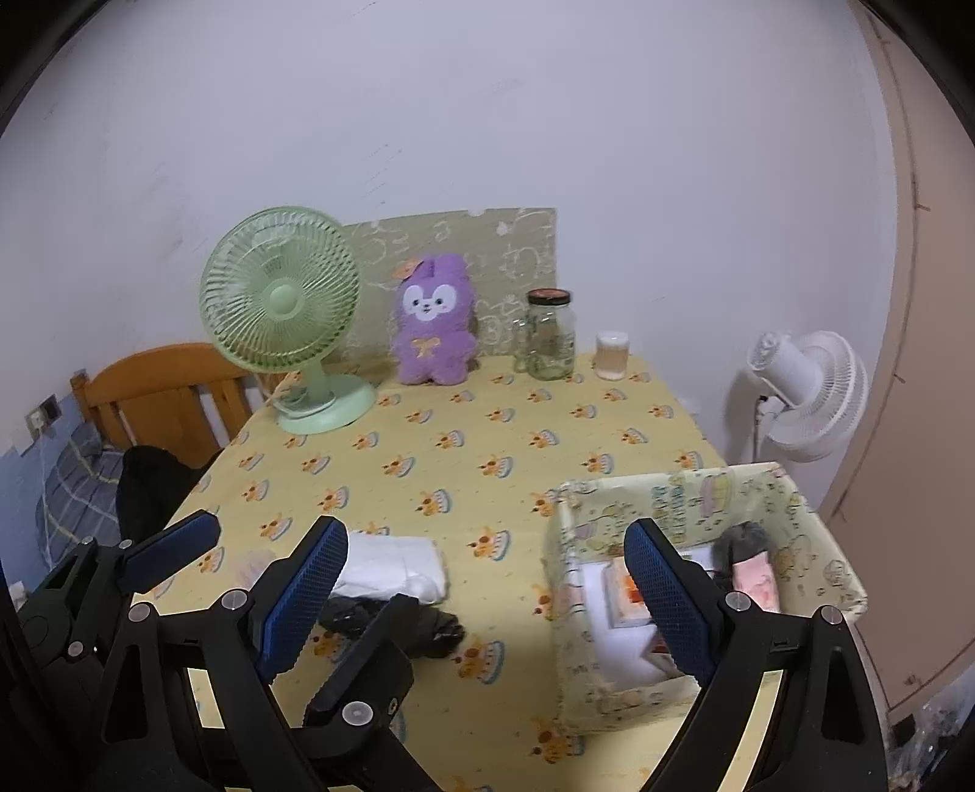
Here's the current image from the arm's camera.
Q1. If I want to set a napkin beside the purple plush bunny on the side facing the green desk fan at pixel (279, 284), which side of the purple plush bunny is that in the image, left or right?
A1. Left

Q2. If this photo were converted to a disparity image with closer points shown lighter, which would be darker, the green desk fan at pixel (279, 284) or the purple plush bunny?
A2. The purple plush bunny

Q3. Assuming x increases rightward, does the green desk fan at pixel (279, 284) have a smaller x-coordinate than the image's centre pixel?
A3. Yes

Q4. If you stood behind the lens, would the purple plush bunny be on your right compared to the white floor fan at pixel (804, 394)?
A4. No

